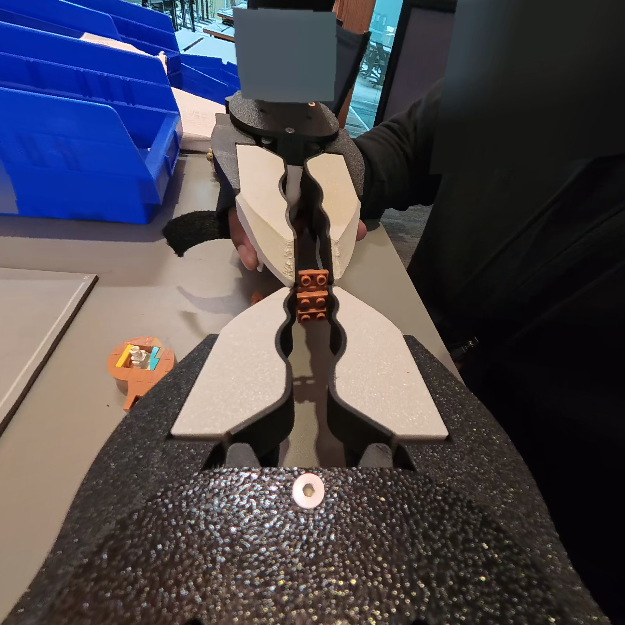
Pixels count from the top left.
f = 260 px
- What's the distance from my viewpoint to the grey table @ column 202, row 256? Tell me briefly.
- Its depth is about 25.6 centimeters.
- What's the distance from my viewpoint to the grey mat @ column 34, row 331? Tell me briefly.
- Its depth is about 17.2 centimeters.
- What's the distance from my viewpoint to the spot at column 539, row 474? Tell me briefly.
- Its depth is about 20.7 centimeters.
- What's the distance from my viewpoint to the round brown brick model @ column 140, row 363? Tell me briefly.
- Its depth is about 16.0 centimeters.
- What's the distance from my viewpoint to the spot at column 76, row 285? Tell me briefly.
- Its depth is about 20.0 centimeters.
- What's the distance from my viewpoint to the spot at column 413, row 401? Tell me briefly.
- Its depth is about 7.1 centimeters.
